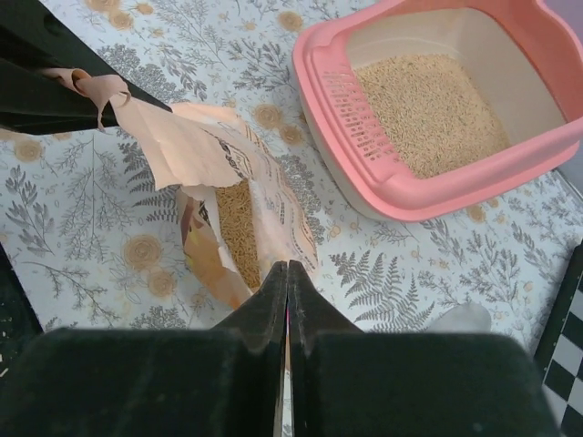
Query: If you measured from the camera, would the point at (162, 96) or the point at (510, 73) be closer?
Result: the point at (162, 96)
Query: If you measured from the camera, would the point at (567, 420) or the point at (502, 132) be closer?
Result: the point at (567, 420)
Query: If you measured straight from the point at (502, 132) to the point at (49, 179) with a ruler, what would you get in cm?
Result: ~63.1 cm
Query: In the actual world, the point at (27, 197) is how far from the point at (60, 152) in cm?
Result: ~6.1 cm
Query: How far does the point at (60, 152) lie from the point of view of this shot in cm?
Result: ~40.6 cm
Query: I'd like the distance from the camera to the point at (27, 197). (Unit: cm)
Result: ~38.3 cm
Query: what is distance of the point at (49, 179) to the camera
(Unit: cm)
Result: ~39.4 cm
